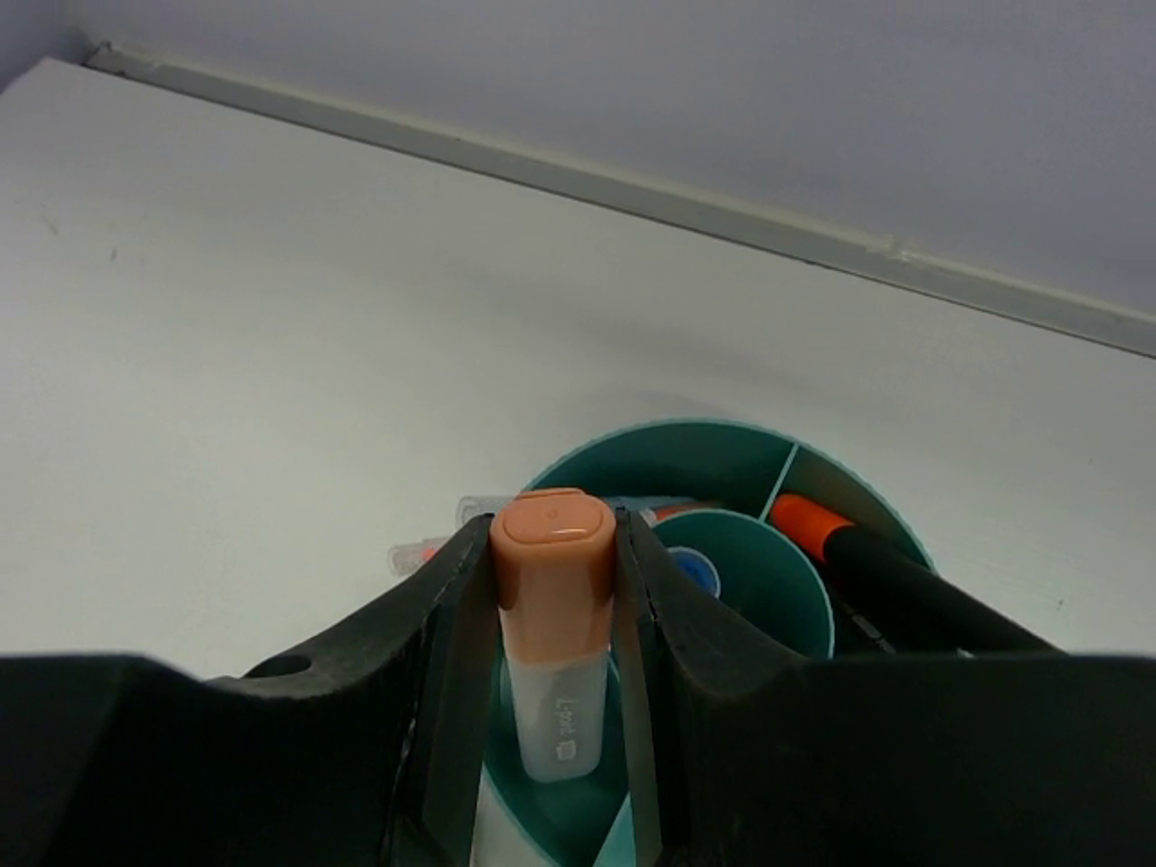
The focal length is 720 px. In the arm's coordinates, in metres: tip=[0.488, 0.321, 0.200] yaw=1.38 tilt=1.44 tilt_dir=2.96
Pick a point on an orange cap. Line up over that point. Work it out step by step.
Orange cap: pixel (551, 540)
Spot straight below the gripper: (556, 530)
Offset right in the picture ≈ 0.001 m
Offset up in the picture ≈ -0.010 m
Picture right, in the arm's axes = (cos(yaw), sin(yaw)) = (cos(1.38), sin(1.38)) = (0.190, 0.982)
Picture up, in the arm's axes = (-sin(yaw), cos(yaw)) = (-0.982, 0.190)
Move = offset right × picture right + offset up × picture up = 0.001 × (0.190, 0.982) + (-0.010) × (-0.982, 0.190) = (0.010, -0.001) m
Goal = tip + move = (0.488, 0.321) + (0.010, -0.001) = (0.498, 0.320) m
Length of the move = √(0.010² + (-0.001)²) = 0.010 m
Lined up before the move (within 0.02 m)? 0.010 < 0.02, so yes
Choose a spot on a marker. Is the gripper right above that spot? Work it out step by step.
Marker: pixel (885, 582)
Spot straight below the gripper: (556, 530)
Offset right in the picture ≈ 0.086 m
Offset up in the picture ≈ 0.006 m (measured in the arm's xy plane; from this camera angle, the point appears below the landing spot)
Picture right, in the arm's axes = (cos(yaw), sin(yaw)) = (cos(1.38), sin(1.38)) = (0.190, 0.982)
Picture up, in the arm's axes = (-sin(yaw), cos(yaw)) = (-0.982, 0.190)
Move = offset right × picture right + offset up × picture up = 0.086 × (0.190, 0.982) + 0.006 × (-0.982, 0.190) = (0.010, 0.086) m
Goal = tip + move = (0.488, 0.321) + (0.010, 0.086) = (0.498, 0.407) m
Length of the move = √(0.010² + 0.086²) = 0.087 m
Lined up (within 0.02 m)? 0.087 ≥ 0.02, so no
